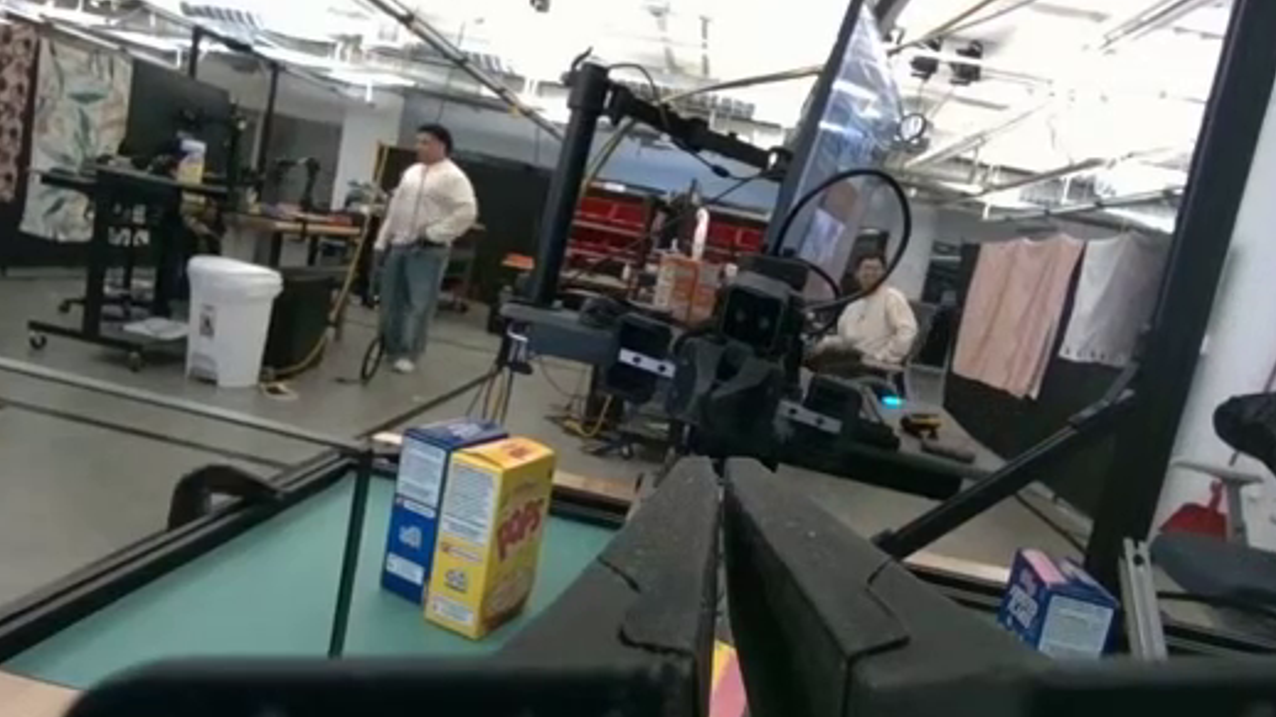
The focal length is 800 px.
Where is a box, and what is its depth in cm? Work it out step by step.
Location: (501, 471)
Endpoints: (468, 635), (509, 440)
Apparent size = sqrt((509 - 468)^2 + (635 - 440)^2) = 199 px
Physical size ≈ 13.3 cm
Distance = focal length * physical size / apparent size = 800 * 13.3 / 199 = 53.5 cm
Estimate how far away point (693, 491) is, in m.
0.09
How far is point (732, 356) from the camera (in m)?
0.57
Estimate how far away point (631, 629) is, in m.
0.06
